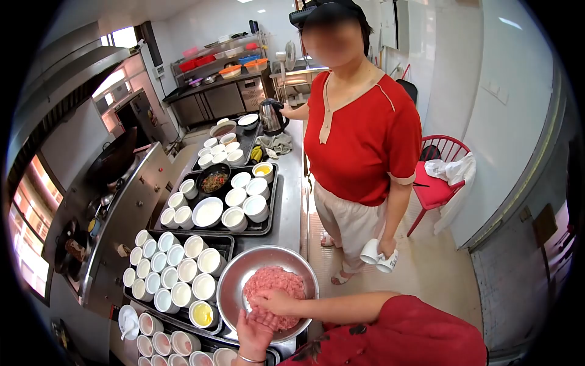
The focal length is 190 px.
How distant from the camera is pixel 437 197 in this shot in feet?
3.346

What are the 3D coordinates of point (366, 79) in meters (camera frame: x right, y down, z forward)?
(0.189, -0.269, 0.414)

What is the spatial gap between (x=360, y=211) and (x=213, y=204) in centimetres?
61.7

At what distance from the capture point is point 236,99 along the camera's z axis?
8.170 feet

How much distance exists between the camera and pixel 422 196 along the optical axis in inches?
42.41

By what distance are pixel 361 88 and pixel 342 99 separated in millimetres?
61

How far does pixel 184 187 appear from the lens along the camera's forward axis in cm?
86.9

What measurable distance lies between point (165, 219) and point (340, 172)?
0.805 meters

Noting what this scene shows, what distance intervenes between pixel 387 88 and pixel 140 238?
1.128 metres

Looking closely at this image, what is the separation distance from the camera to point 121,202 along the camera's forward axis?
1082 millimetres

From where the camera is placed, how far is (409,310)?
200mm

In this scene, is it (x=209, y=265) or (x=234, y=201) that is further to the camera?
(x=234, y=201)

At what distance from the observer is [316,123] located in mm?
582

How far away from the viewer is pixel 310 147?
60.9 centimetres

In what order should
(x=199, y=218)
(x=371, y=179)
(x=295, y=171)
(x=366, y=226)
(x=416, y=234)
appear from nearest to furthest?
(x=371, y=179) → (x=366, y=226) → (x=199, y=218) → (x=295, y=171) → (x=416, y=234)

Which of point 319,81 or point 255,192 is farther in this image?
point 255,192

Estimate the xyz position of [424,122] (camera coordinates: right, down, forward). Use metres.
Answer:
(1.509, -0.688, 1.716)

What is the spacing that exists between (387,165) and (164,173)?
7.069ft

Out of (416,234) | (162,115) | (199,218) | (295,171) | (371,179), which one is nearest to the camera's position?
(371,179)

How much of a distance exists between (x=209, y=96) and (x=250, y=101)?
0.705m

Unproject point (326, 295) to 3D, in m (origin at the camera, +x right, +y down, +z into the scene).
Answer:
(0.223, 0.790, 1.123)

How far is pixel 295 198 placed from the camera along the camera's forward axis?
0.818 metres
